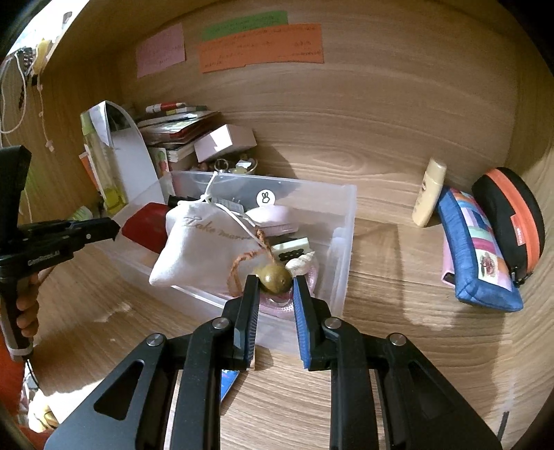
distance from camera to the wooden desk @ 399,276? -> 21.2 centimetres
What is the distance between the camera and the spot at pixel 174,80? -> 30.3 centimetres
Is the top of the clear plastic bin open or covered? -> Open
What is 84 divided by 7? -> 12
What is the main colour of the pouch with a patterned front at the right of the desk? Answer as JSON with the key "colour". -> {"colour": "blue"}
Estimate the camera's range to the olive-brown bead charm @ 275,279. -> 11.3 centimetres
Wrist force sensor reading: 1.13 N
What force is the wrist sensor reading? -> 1.13 N
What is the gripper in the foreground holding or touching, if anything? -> It is holding a shiny olive-brown bead between its fingertips.
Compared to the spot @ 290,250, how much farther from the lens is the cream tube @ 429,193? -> 4.7 centimetres
